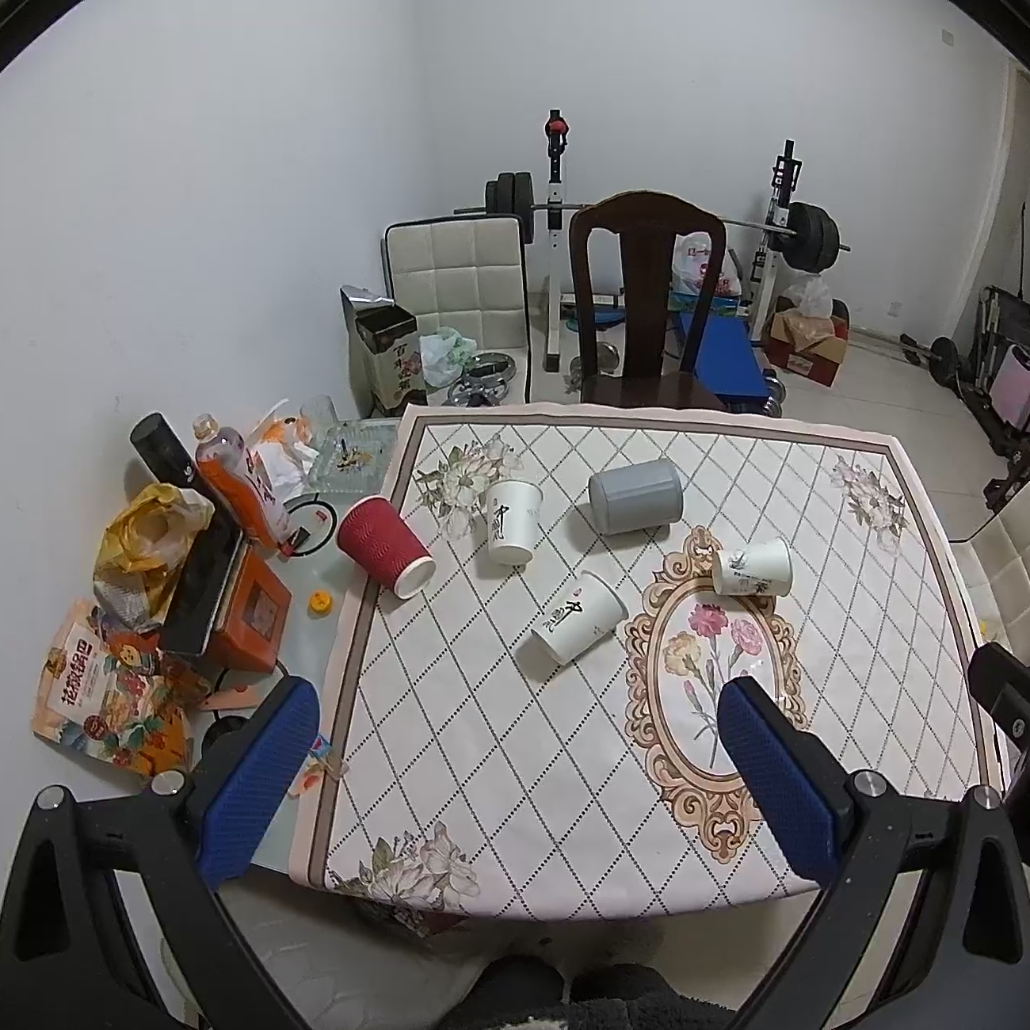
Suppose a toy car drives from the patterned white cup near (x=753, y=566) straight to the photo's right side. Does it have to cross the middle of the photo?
No
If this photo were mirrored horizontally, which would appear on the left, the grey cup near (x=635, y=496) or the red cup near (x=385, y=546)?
The grey cup
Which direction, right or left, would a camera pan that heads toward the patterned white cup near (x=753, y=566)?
Right
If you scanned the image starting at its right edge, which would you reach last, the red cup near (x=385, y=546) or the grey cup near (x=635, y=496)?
The red cup
